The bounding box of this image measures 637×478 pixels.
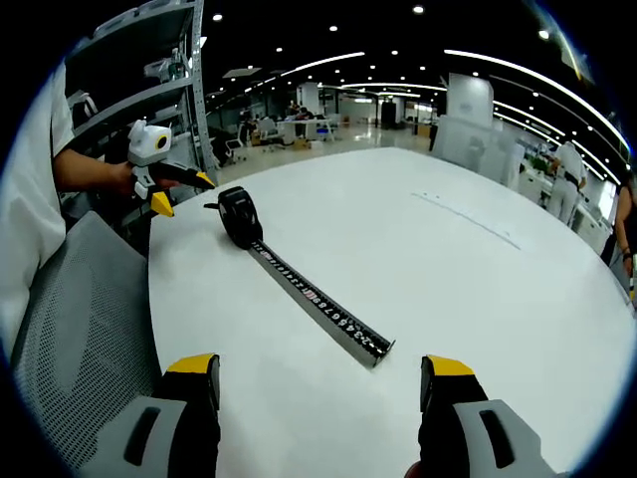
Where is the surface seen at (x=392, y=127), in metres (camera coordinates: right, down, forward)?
(1.971, -3.480, 4.925)

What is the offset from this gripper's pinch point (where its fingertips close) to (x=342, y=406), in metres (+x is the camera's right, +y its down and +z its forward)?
(0.013, 0.062, 0.011)

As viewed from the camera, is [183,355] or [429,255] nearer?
[183,355]

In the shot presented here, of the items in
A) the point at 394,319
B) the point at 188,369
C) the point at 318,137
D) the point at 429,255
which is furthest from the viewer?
the point at 318,137

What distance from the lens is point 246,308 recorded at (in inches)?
8.64

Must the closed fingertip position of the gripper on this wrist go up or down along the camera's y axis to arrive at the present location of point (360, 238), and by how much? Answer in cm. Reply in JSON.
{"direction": "up", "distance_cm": 8.3}

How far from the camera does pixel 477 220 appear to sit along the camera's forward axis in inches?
13.63

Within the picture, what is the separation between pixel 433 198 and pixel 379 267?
286 mm

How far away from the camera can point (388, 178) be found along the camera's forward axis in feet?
1.76

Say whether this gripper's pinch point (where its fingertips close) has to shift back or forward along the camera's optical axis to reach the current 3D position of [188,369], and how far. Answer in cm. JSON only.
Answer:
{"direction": "back", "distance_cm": 4.7}

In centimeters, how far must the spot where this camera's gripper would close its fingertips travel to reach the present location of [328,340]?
6.7

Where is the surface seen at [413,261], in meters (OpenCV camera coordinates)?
(0.123, 0.012, 0.265)

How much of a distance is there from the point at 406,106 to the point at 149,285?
262.88 inches

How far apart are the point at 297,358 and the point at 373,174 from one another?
1.769 ft

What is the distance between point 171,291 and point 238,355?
167 mm

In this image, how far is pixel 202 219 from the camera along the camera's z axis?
1.401 ft

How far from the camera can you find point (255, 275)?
0.27m

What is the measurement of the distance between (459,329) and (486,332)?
0.04 metres

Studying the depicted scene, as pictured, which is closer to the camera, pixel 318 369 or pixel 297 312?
pixel 318 369

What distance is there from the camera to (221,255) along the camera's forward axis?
31.2 centimetres

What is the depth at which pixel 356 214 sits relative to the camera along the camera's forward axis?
14.93 inches

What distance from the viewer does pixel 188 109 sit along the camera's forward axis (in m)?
1.04

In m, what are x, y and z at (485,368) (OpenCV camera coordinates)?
(0.162, 0.115, 0.138)

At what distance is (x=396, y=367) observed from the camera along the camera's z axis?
159mm

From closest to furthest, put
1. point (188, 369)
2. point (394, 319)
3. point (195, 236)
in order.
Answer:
1. point (188, 369)
2. point (394, 319)
3. point (195, 236)

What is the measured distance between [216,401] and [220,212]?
320mm
